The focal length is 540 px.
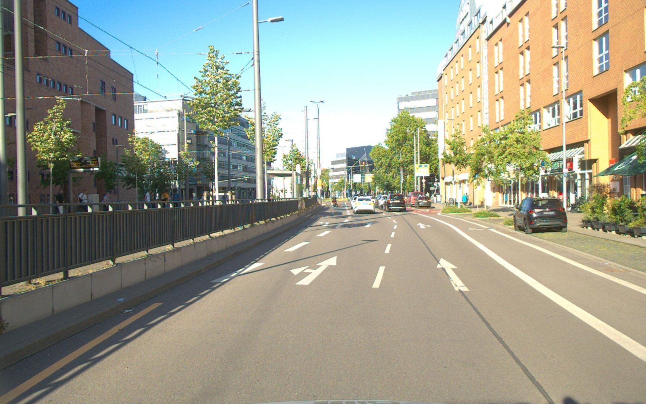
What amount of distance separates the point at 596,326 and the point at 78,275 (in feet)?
23.5

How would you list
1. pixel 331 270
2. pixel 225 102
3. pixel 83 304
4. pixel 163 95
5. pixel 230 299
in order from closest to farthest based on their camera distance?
pixel 83 304, pixel 230 299, pixel 331 270, pixel 225 102, pixel 163 95

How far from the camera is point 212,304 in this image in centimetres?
846

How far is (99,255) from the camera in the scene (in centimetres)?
816

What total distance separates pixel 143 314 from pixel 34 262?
1.65 meters

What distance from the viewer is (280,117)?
101 ft

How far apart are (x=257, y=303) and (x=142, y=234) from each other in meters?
2.82

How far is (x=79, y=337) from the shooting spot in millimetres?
6230

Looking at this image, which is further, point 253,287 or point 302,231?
point 302,231

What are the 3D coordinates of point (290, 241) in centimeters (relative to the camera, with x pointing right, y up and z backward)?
(-137, -150, -1993)

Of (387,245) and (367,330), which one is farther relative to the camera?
(387,245)

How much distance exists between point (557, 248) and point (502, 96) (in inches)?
1576

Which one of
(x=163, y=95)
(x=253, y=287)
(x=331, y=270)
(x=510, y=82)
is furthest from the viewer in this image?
(x=510, y=82)

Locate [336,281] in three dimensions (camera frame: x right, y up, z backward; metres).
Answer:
(0.17, -1.58, -10.87)

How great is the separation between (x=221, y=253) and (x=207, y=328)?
26.7 feet

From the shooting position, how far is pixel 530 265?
13813 millimetres

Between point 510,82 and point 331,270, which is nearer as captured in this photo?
point 331,270

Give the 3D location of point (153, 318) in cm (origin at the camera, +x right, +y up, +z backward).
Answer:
(-233, -153, -727)

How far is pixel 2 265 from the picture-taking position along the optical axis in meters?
5.88

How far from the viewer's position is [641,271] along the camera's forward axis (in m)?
12.5

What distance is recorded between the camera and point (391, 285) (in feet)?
34.1

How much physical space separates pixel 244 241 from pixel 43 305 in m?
11.5

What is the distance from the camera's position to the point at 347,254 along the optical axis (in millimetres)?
15968
